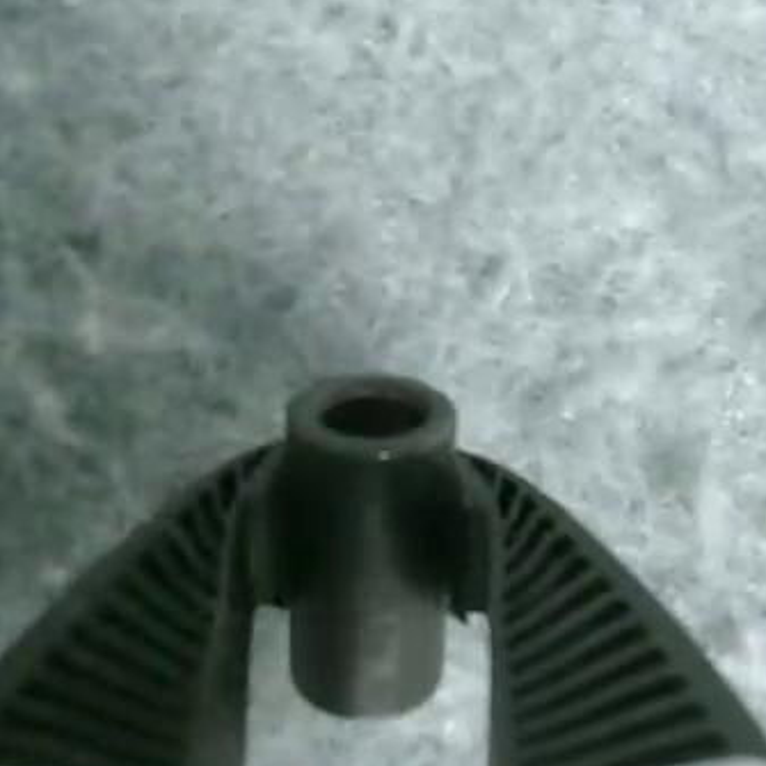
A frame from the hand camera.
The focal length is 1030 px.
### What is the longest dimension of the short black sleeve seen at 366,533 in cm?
approx. 3.9 centimetres

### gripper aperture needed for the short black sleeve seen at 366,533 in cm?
approx. 2.5 centimetres

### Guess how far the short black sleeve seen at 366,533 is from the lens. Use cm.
approx. 11.1 centimetres

